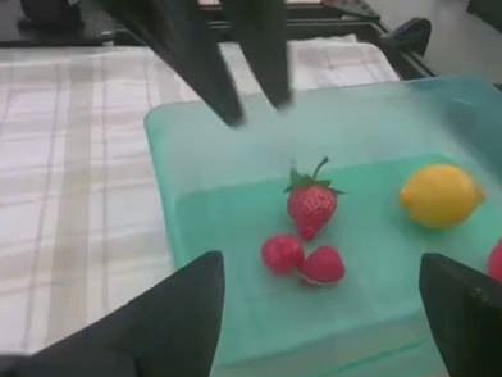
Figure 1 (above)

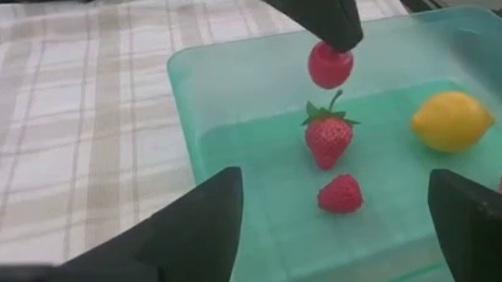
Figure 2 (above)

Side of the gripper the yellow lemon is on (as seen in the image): right
